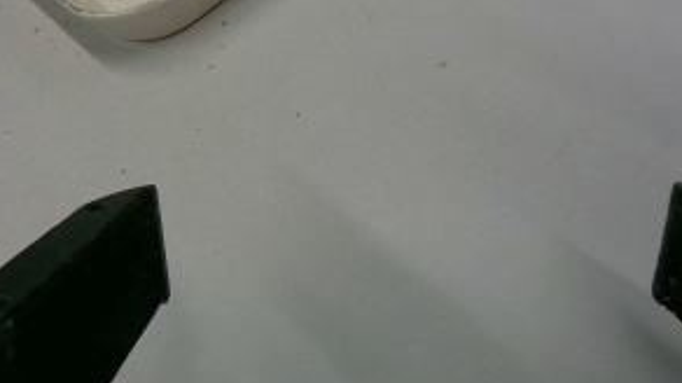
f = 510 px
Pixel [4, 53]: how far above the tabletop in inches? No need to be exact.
0 inches
